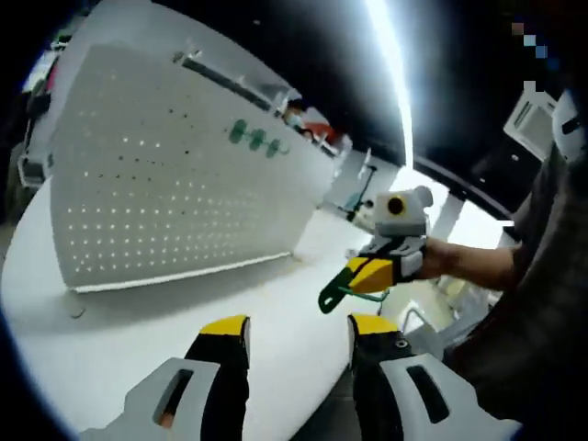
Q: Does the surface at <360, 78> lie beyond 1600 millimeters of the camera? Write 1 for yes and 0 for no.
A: 1
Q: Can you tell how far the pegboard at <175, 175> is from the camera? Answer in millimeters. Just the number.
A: 253
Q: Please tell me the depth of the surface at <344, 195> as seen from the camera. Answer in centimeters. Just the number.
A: 513.7
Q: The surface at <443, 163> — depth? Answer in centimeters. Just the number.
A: 338.3
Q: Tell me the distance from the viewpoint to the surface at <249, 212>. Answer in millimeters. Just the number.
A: 438
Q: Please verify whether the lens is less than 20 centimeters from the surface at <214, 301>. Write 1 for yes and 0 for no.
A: 0
